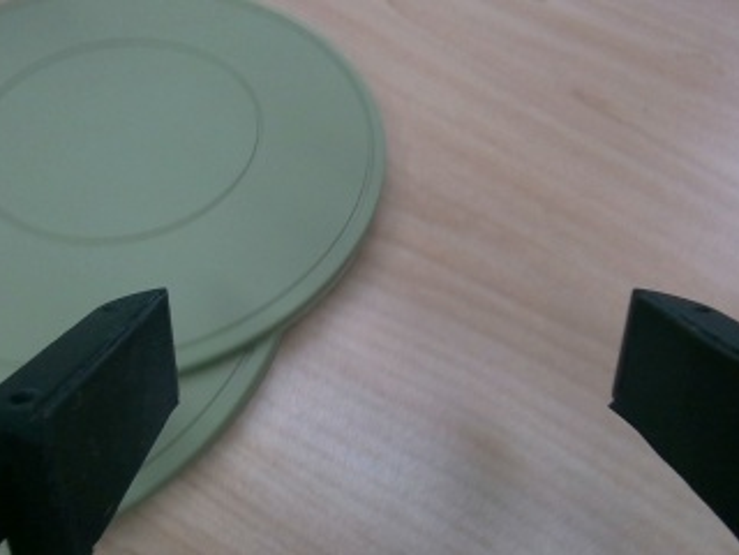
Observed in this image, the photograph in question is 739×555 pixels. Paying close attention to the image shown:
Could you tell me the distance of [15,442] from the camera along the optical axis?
0.179ft

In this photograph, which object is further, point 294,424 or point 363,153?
point 363,153

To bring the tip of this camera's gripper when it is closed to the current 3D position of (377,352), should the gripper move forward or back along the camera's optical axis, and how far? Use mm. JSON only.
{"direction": "forward", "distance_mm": 25}

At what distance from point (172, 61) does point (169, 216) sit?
0.069m

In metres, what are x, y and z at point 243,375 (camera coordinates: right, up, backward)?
(-0.031, -0.024, -0.121)

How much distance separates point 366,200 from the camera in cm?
15.0

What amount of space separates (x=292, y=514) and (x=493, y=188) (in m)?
0.118

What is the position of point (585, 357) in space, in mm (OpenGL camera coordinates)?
(61, -23, -145)

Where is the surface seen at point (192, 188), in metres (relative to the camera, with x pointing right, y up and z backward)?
(-0.050, 0.025, -0.140)

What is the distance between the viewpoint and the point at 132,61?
167 millimetres

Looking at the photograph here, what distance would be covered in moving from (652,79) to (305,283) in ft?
0.583

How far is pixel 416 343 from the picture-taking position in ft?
0.461

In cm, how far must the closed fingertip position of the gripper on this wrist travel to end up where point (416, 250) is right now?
4.6

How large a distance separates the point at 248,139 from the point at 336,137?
0.027 meters

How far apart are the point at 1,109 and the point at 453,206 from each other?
0.143 meters

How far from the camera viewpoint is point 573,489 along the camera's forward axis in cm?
12.6

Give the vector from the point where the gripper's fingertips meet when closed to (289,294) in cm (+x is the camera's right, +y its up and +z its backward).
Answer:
(-2.6, 0.2, -1.7)

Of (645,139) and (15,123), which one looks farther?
(645,139)

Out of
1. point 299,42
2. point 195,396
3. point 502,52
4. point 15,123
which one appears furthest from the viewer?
point 502,52

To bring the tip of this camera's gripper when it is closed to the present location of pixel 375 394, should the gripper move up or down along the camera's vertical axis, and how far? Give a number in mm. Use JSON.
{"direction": "down", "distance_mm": 24}

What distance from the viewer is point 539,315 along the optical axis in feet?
0.490

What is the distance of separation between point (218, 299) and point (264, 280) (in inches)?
0.49

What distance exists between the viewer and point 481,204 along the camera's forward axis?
16.8cm

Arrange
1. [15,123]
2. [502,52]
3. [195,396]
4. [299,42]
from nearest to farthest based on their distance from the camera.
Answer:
[195,396] → [15,123] → [299,42] → [502,52]

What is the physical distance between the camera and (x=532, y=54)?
0.695 feet

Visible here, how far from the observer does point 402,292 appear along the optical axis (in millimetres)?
148

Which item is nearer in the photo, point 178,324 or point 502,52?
point 178,324
